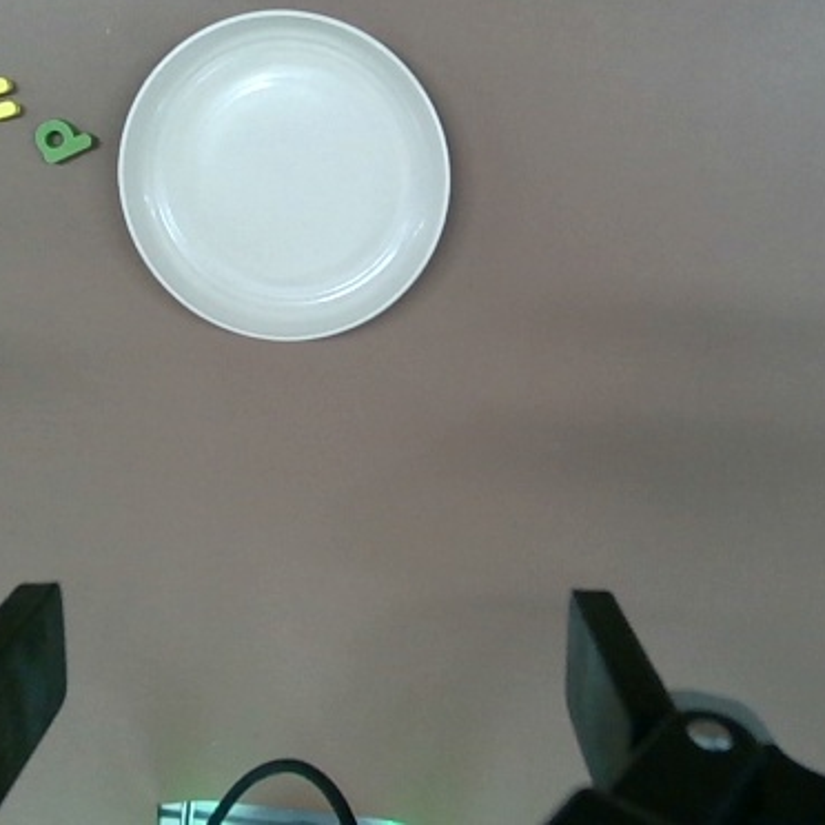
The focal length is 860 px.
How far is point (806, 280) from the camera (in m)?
0.554
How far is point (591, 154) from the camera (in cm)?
53.5
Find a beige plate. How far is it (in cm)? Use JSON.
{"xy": [284, 174], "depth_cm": 53.4}
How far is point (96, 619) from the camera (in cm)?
60.9
